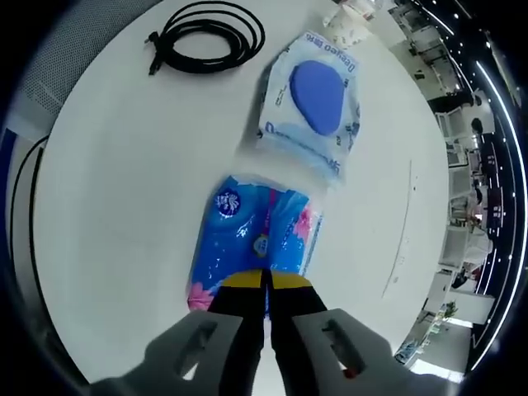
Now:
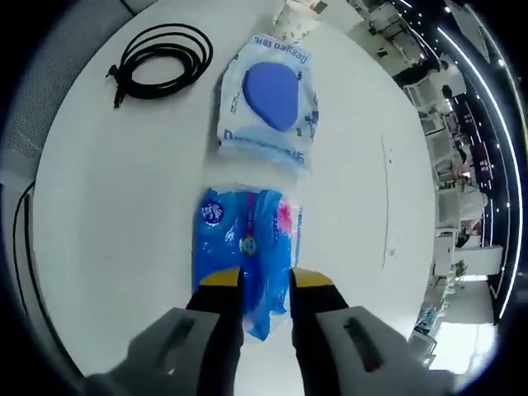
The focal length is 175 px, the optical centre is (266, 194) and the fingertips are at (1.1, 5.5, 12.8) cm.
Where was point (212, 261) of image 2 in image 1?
[218, 255]
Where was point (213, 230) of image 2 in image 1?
[225, 222]
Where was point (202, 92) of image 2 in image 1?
[247, 78]
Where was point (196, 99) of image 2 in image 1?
[239, 83]
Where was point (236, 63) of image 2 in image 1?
[286, 55]
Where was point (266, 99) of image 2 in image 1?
[311, 99]
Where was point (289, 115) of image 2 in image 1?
[331, 121]
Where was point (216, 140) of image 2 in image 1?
[256, 130]
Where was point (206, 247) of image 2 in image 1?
[214, 238]
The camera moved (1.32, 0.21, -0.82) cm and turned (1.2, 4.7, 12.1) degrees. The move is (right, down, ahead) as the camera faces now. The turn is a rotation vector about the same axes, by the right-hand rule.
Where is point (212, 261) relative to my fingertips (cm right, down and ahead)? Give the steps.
Same point in image 1: (218, 255)
Lens distortion: too large to triangulate
Depth by eye: about 13.4 cm
Right of the camera: about -4.6 cm
Down from the camera: about 5.6 cm
From the fingertips = (right, down, depth) - fingertips = (-4.6, 5.6, 13.4) - (1.1, 5.5, 12.8) = (-5.7, 0.1, 0.6) cm
Is that point where the fingertips would close? no
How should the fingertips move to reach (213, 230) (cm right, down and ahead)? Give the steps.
Same point in image 1: (225, 222)
Lens distortion: too large to triangulate
Depth by eye: about 13.8 cm
Right of the camera: about -4.4 cm
Down from the camera: about 3.0 cm
From the fingertips = (right, down, depth) - fingertips = (-4.4, 3.0, 13.8) - (1.1, 5.5, 12.8) = (-5.5, -2.5, 1.0) cm
Is that point where the fingertips would close? no
